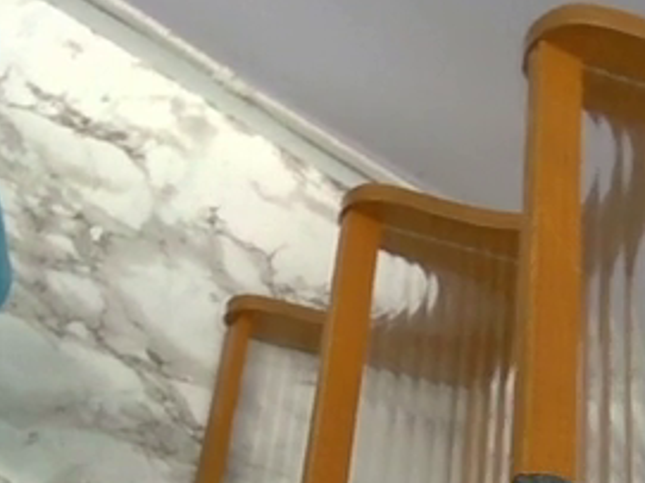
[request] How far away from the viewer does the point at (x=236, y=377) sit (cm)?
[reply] Approximately 57.1 centimeters.
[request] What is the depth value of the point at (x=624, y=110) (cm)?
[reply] Approximately 39.1 centimeters.
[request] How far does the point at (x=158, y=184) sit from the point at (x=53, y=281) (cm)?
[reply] Approximately 10.7 centimeters.
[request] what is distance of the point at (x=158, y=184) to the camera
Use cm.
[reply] Approximately 66.4 centimeters.
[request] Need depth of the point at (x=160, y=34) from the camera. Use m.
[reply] Approximately 0.741 meters.
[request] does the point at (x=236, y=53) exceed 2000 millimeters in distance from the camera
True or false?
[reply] False.
